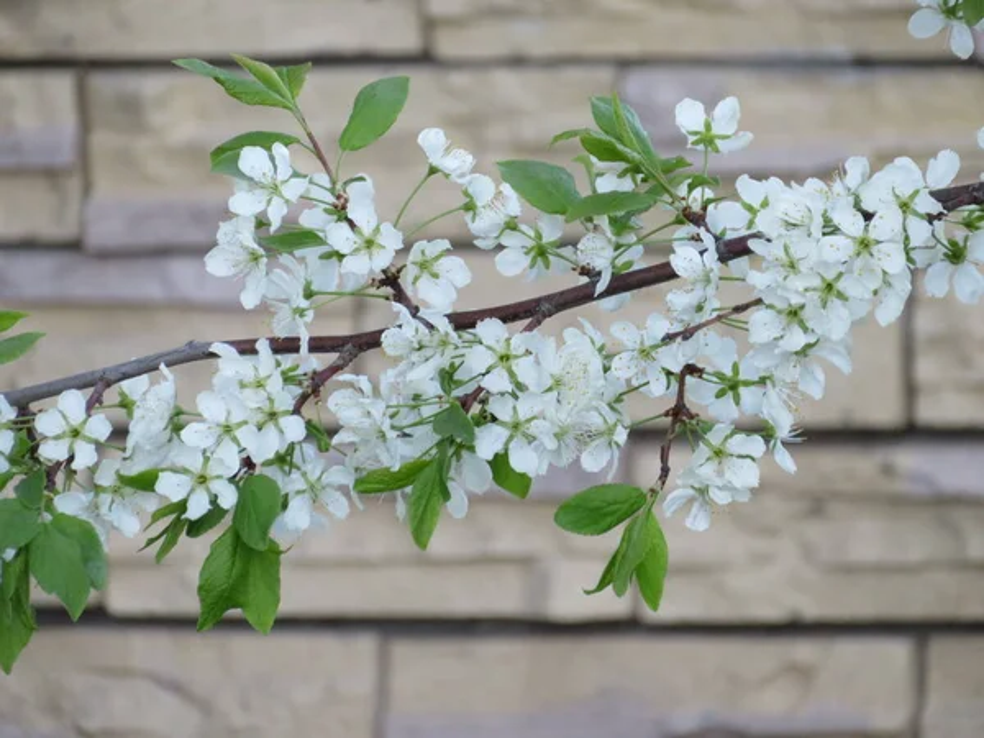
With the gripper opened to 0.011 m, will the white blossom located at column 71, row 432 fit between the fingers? No
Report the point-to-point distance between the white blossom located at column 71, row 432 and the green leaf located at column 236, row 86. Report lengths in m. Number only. 0.121
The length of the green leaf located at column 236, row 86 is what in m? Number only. 0.041
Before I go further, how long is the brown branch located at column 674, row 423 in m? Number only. 0.040
